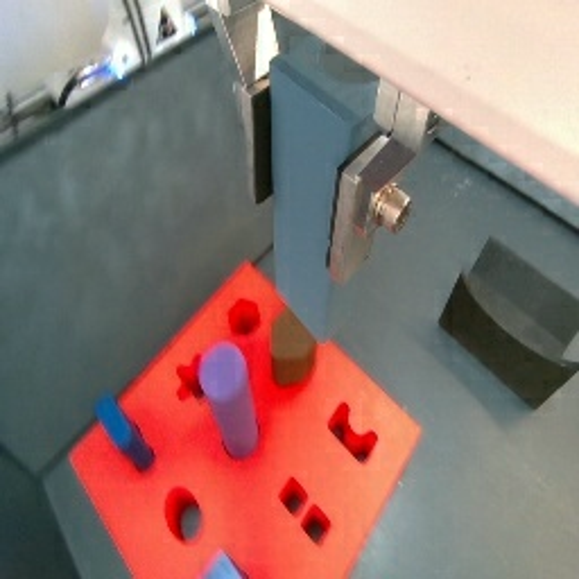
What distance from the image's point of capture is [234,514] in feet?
0.974

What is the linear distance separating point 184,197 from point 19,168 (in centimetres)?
16.1

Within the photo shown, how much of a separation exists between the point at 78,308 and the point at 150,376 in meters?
0.099

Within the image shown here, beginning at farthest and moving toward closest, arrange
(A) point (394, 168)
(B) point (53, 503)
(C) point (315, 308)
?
(B) point (53, 503)
(C) point (315, 308)
(A) point (394, 168)

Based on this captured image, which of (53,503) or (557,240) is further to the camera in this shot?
(557,240)

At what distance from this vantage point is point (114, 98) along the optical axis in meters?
0.382

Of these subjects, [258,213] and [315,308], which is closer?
[315,308]

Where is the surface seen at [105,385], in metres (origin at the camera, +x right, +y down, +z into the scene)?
(-0.196, 0.078, 0.389)

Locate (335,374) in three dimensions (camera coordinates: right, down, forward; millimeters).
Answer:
(52, 61, 350)

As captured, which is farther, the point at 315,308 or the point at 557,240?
the point at 557,240

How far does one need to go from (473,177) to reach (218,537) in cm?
51.3

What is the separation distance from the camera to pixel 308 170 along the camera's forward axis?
0.132 meters

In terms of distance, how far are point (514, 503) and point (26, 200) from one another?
0.526m

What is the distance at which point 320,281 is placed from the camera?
163mm

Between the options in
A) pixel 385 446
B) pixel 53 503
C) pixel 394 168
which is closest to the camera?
pixel 394 168

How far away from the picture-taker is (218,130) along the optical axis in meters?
0.438

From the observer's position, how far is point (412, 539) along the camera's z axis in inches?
12.89

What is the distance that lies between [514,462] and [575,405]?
0.092 metres

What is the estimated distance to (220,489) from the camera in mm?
306

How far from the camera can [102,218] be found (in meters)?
0.380

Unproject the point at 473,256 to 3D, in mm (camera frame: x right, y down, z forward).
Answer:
(256, -35, 472)

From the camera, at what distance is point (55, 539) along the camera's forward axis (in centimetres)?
32.8

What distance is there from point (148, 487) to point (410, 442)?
235mm
